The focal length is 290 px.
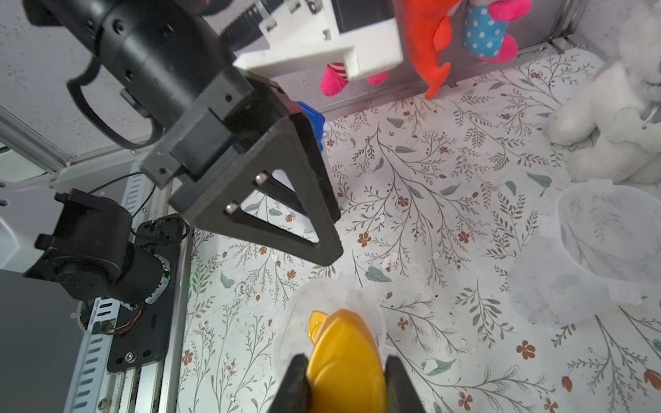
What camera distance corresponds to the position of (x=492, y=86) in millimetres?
477

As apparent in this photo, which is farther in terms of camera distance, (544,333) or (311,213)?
(544,333)

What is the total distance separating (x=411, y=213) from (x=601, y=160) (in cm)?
22.8

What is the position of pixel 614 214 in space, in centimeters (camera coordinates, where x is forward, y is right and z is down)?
(19.9, 21.0, 0.6)

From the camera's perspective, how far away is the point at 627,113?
0.282 metres

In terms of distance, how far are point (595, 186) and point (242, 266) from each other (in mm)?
390

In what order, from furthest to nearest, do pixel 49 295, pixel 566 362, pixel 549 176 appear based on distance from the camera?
pixel 49 295 → pixel 549 176 → pixel 566 362

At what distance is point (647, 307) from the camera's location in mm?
273

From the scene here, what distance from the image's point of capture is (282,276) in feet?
1.254

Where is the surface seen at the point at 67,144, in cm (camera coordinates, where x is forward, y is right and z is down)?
(59.7, -51.6, -11.3)

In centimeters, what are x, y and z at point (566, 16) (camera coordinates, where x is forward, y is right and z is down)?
(51.5, 44.3, -33.2)

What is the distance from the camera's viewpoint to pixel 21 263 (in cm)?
27.5

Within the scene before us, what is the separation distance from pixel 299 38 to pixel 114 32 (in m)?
0.082

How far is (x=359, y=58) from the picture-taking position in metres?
0.149

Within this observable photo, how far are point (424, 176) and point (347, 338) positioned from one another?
36.3cm

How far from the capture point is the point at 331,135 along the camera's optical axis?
1.634 feet

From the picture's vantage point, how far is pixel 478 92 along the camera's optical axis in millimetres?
477

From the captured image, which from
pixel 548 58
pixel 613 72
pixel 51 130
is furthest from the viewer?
pixel 51 130

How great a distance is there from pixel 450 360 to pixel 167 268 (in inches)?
14.83

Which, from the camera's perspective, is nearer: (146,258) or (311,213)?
(311,213)

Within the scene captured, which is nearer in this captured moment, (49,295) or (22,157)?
(49,295)

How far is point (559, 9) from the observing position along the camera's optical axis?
518mm

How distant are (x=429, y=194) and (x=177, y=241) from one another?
0.372 m
